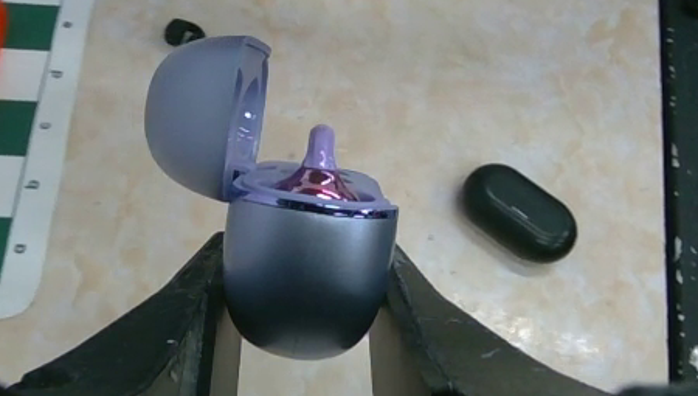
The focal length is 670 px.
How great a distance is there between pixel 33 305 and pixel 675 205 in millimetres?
365

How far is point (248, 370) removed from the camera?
1.083ft

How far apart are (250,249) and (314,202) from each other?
12 mm

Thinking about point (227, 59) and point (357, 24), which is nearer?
point (227, 59)

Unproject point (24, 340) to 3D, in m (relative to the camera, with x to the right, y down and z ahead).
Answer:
(-0.159, 0.070, 0.318)

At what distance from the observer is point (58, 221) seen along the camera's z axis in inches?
13.68

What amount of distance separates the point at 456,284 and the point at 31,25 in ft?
0.981

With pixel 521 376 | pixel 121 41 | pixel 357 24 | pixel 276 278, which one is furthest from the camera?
pixel 357 24

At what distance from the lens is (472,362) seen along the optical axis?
82 millimetres

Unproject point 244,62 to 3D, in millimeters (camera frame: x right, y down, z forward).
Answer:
(-16, -20, 100)

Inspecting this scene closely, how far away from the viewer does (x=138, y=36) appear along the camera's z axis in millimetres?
409

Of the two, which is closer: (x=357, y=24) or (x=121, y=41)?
(x=121, y=41)

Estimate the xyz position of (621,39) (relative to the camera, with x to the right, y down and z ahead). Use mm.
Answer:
(186, -109, 469)

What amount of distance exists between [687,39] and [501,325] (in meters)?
0.261

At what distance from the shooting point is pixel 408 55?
43.5 cm

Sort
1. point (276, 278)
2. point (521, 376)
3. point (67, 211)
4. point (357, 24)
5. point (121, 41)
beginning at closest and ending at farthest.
1. point (521, 376)
2. point (276, 278)
3. point (67, 211)
4. point (121, 41)
5. point (357, 24)

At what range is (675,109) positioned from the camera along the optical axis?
0.444 m

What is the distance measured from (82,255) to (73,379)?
0.958ft

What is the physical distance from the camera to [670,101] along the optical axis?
1.474 ft

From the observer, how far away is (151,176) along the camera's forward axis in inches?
14.49

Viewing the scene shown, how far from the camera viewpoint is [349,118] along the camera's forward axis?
1.329 ft

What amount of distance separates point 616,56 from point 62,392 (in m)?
0.461

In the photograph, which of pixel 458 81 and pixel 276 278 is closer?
pixel 276 278
